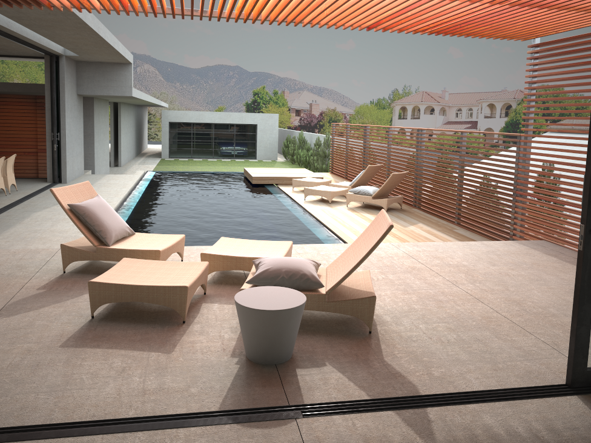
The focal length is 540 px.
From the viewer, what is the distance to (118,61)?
14429 millimetres

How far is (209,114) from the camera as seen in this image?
30.9 metres

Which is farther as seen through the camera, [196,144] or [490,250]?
[196,144]

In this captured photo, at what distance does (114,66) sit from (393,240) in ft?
33.9

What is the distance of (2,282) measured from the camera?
496cm

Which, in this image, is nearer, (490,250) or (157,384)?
(157,384)

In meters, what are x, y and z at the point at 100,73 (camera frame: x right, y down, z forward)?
(-5.48, -4.16, 14.81)

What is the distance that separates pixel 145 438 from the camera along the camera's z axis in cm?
266

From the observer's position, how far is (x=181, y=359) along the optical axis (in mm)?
3536

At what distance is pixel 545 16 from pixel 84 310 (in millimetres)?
5606

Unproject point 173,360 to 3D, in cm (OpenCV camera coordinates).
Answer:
(-78, 89, 352)

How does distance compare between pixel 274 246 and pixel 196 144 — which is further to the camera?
pixel 196 144

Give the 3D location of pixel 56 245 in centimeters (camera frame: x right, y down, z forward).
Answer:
(-335, 33, 755)

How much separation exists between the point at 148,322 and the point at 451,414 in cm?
230

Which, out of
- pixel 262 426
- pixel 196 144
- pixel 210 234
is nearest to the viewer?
pixel 262 426

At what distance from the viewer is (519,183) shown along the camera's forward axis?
26.4 ft

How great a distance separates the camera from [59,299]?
14.9 feet

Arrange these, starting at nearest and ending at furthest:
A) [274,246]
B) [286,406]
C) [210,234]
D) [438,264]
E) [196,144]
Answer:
[286,406], [274,246], [438,264], [210,234], [196,144]

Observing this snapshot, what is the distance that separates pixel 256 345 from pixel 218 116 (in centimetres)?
2868

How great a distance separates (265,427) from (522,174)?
644 cm

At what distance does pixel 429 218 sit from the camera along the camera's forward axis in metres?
10.5

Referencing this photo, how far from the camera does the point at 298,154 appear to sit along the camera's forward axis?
27.5 meters

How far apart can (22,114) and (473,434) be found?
1826 cm
